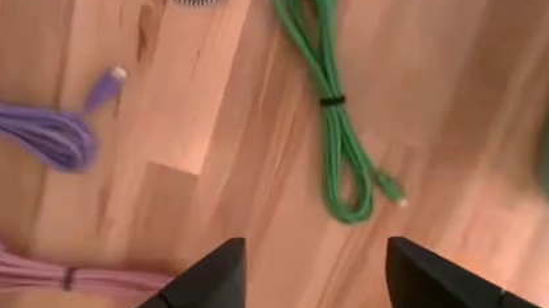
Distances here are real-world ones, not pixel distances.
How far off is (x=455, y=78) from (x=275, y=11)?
11.8 cm

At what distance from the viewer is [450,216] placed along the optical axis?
286 mm

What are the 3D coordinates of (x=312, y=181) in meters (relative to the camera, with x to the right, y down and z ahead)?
(0.025, 0.018, 0.276)

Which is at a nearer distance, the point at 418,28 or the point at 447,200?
the point at 418,28

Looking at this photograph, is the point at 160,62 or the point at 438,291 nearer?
the point at 438,291

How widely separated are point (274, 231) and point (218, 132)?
0.243 ft

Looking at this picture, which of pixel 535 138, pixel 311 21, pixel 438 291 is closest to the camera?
pixel 438 291

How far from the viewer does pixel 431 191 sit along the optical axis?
0.282 metres

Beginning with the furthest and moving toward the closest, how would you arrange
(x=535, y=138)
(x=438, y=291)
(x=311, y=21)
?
(x=535, y=138), (x=311, y=21), (x=438, y=291)

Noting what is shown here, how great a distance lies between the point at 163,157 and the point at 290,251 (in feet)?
0.336

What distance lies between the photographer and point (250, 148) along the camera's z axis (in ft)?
0.885

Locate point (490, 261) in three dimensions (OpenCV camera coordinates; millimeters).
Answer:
(151, 75, 294)

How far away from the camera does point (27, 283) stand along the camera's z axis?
0.276 metres

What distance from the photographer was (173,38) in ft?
0.836

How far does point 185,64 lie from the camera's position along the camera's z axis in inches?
10.16

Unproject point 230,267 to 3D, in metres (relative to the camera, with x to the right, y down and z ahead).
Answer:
(-0.009, 0.022, 0.084)

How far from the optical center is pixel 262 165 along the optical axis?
10.71 inches

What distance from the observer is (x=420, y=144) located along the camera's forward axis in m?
0.275

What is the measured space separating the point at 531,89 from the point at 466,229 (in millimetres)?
99

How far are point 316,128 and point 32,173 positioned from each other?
0.582 feet

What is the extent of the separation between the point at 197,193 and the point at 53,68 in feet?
0.364

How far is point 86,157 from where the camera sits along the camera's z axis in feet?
0.860

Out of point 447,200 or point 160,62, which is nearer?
point 160,62
